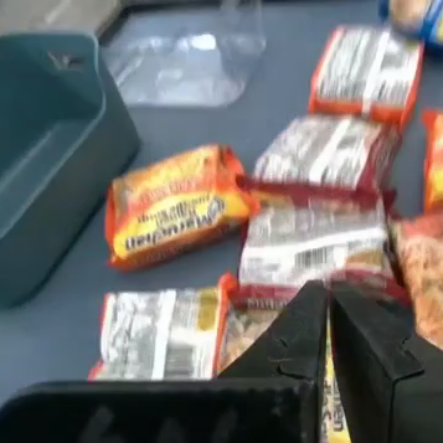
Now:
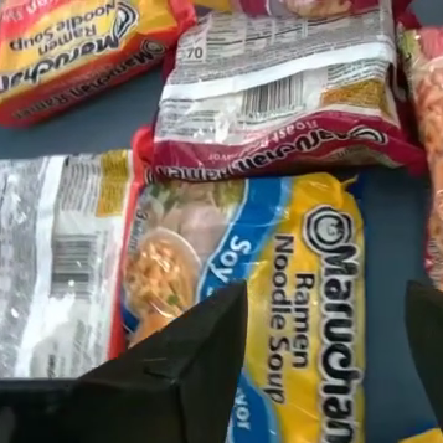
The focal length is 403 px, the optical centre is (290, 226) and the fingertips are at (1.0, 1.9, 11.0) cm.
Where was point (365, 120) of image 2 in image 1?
[373, 274]
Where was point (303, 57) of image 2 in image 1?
[332, 235]
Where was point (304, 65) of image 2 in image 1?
[333, 240]
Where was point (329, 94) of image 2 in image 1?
[350, 258]
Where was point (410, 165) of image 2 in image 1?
[399, 298]
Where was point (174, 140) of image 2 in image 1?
[253, 282]
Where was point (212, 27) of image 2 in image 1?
[273, 214]
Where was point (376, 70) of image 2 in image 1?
[377, 244]
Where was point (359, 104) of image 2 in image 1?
[368, 264]
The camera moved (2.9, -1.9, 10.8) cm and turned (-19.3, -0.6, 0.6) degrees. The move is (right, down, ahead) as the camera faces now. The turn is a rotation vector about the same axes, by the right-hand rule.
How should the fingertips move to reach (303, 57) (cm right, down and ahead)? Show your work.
Same point in image 1: (332, 235)
Lens distortion: small
With the camera's turn undone = (332, 235) rotated by (19.3, 0.6, -0.6) degrees = (338, 94)
Shift in y = 94 - 57 = 37 px
Pixels from centre = 94 - 226 = -132 px
Depth = (focal length * move down - pixels from centre * move ahead) / shift = (403 * (-1.9) - (-132) * 10.8) / 37 = (-765.7 - (-1425.6)) / 37 = 659.9 / 37 = 17.8 cm
Right of the camera = (x - centre x) * depth / focal length = (303 - 290) * 17.8 / 403 = 0.6 cm
Down from the camera = (y - centre y) * depth / focal length = (57 - 226) * 17.8 / 403 = -7.5 cm
Offset = (right, down, depth) - fingertips = (0.6, -7.5, 17.8) - (1.0, 1.9, 11.0) = (-0.4, -9.4, 6.8) cm
Between the fingers? no
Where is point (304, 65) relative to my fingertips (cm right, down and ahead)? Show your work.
Same point in image 1: (333, 240)
Lens distortion: small
With the camera's turn undone = (333, 240) rotated by (19.3, 0.6, -0.6) degrees = (339, 100)
Shift in x = 339 - 304 = 35 px
Pixels from centre = 339 - 290 = 49 px
Depth = (focal length * move right - pixels from centre * move ahead) / shift = (403 * 2.9 - 49 * 10.8) / 35 = (1168.7 - 529.2) / 35 = 639.5 / 35 = 18.3 cm
Right of the camera = (x - centre x) * depth / focal length = (304 - 290) * 18.3 / 403 = 0.6 cm
Down from the camera = (y - centre y) * depth / focal length = (65 - 226) * 18.3 / 403 = -7.3 cm
Offset = (right, down, depth) - fingertips = (0.6, -7.3, 18.3) - (1.0, 1.9, 11.0) = (-0.4, -9.2, 7.3) cm
Between the fingers? no
